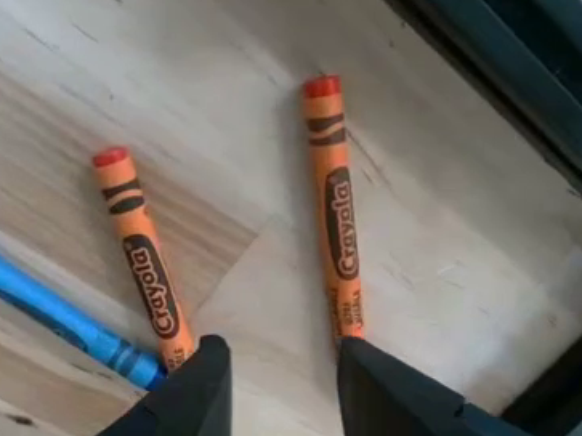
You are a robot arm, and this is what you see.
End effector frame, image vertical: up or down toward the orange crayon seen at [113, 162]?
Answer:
up
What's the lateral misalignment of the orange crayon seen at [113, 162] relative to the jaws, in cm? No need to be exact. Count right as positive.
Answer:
-4
